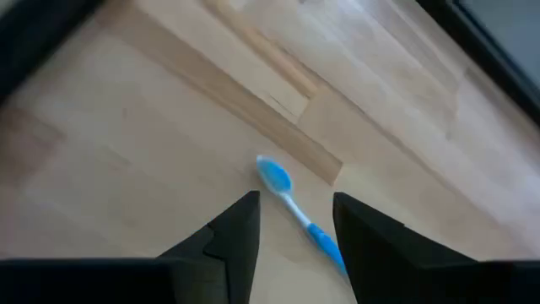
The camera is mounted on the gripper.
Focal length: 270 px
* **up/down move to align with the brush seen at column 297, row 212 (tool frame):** down 6 centimetres
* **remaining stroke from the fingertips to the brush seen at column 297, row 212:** 8 centimetres
